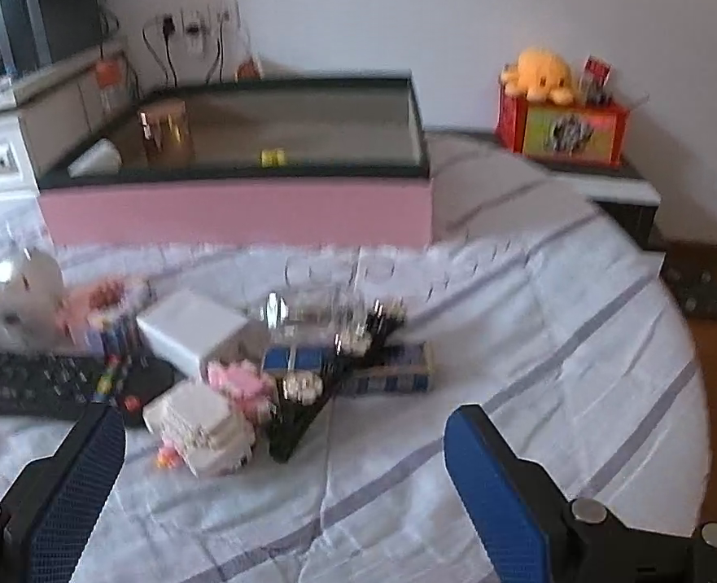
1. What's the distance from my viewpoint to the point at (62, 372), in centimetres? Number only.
21.0
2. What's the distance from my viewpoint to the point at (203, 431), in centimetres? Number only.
17.8
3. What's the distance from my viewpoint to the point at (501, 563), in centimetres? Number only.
8.1
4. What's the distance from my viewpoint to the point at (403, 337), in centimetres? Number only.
24.8
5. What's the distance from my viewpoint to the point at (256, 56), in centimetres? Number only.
126.7
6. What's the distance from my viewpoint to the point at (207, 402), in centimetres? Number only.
18.8
